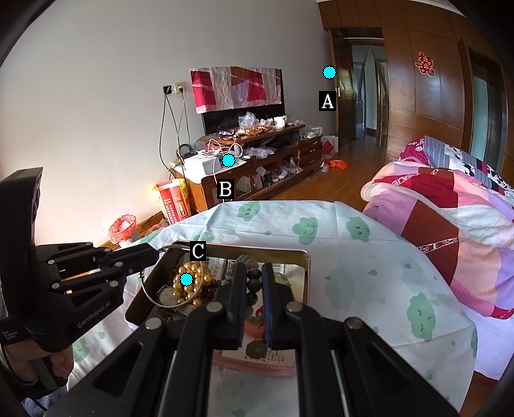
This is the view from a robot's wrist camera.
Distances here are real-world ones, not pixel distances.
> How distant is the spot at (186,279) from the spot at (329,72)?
3.24 m
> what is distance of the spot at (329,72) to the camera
2.16 m
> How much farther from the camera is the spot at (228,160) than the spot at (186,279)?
1.05 m
